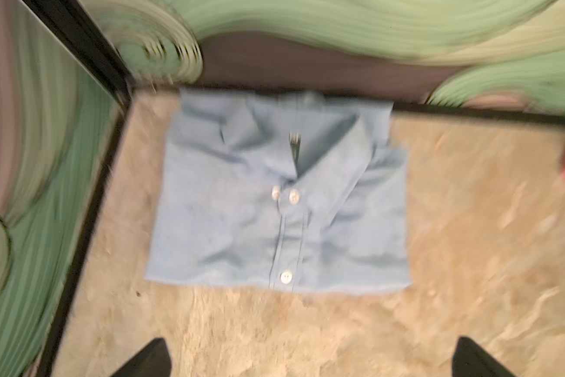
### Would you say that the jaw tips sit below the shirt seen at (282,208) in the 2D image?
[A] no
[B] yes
[B]

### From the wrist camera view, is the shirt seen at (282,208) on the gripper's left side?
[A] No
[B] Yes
[B]

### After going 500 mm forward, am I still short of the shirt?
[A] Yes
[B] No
[B]

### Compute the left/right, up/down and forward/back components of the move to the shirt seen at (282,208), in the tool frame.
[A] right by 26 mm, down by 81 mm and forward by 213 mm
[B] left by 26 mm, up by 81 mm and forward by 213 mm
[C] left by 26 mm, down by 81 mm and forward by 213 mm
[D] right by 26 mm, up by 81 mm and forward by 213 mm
[C]

